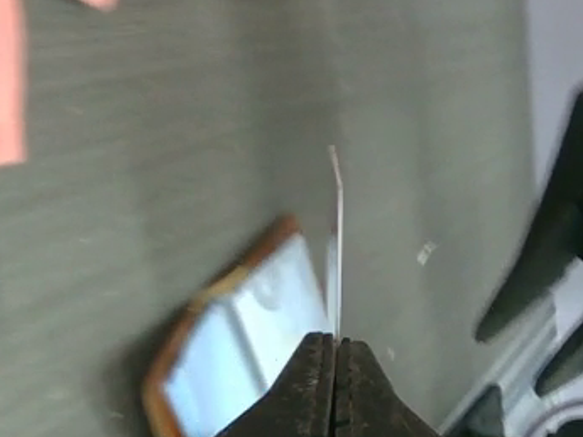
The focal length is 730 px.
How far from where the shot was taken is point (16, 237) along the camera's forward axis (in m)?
0.280

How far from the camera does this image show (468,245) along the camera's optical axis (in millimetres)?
635

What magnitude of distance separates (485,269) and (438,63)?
20.6cm

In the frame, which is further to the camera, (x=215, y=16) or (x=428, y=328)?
(x=428, y=328)

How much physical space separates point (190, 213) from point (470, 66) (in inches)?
14.36

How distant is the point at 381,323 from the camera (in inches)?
20.02

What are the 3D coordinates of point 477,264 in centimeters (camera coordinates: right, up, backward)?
(17.0, -4.2, -65.7)

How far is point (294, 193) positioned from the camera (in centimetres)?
42.3

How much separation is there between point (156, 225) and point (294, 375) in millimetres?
233

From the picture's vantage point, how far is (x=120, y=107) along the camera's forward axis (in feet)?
1.053

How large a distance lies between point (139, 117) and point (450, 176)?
335 mm

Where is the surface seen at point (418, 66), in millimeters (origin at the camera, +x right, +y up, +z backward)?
(96, 113, -548)

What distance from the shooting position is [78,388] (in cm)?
30.3

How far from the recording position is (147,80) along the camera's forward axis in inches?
13.09

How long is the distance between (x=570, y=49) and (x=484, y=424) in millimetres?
394

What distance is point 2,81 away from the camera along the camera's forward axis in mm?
264

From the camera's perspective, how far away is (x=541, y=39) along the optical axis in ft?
2.497

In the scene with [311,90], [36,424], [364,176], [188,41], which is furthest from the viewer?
[364,176]

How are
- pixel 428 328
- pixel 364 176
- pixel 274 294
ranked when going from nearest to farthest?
pixel 274 294, pixel 364 176, pixel 428 328

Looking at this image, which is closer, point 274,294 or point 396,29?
point 274,294

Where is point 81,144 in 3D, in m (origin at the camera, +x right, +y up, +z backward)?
(-0.084, 0.030, -0.304)

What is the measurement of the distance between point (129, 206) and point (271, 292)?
94 millimetres
